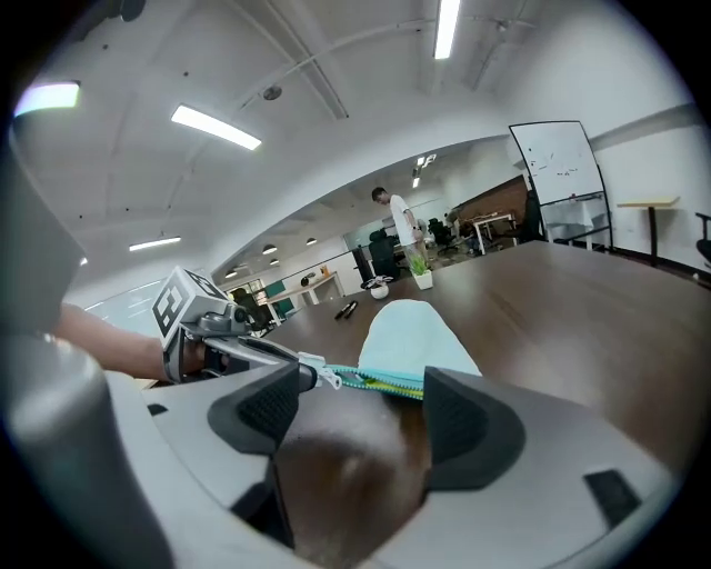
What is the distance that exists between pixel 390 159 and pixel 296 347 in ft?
9.882

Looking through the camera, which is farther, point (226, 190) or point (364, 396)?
point (226, 190)

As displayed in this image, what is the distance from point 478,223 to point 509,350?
3688 millimetres

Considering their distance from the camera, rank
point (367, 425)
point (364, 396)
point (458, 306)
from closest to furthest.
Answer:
point (367, 425), point (364, 396), point (458, 306)

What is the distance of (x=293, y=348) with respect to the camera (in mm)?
446

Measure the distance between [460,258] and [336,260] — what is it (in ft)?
9.218

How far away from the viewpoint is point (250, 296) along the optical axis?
106.47 inches

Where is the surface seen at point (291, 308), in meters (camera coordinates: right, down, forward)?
(-1.587, 0.538, 3.695)

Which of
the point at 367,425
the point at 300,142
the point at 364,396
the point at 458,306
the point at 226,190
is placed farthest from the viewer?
the point at 226,190

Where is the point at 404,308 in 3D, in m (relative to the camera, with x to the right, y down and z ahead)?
(0.072, 0.037, 0.263)

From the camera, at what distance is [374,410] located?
0.178 metres

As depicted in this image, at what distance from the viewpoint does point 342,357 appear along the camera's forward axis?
0.321 meters

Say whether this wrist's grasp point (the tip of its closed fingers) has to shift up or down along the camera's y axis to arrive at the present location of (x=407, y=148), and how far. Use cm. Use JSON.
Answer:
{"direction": "up", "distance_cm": 228.2}

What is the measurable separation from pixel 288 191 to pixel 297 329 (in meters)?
3.251

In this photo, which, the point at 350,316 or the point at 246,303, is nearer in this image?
the point at 350,316

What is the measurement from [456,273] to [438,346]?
0.400 metres

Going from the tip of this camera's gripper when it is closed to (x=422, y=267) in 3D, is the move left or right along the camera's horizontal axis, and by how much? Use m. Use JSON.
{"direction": "right", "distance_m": 0.200}

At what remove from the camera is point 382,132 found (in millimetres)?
2237

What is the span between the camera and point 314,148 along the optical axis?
8.318 feet

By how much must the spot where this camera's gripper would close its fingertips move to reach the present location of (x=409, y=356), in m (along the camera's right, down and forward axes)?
(0.074, 0.044, 0.108)

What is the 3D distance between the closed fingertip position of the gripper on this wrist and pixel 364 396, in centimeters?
14.2

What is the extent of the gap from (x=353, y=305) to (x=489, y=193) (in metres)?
5.090

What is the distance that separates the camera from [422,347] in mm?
223

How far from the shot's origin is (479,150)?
9.609 ft

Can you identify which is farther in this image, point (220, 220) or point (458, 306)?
point (220, 220)

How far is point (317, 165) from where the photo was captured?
8.623 ft

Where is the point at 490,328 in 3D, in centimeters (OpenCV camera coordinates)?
(21.0, 7.0, 22.6)
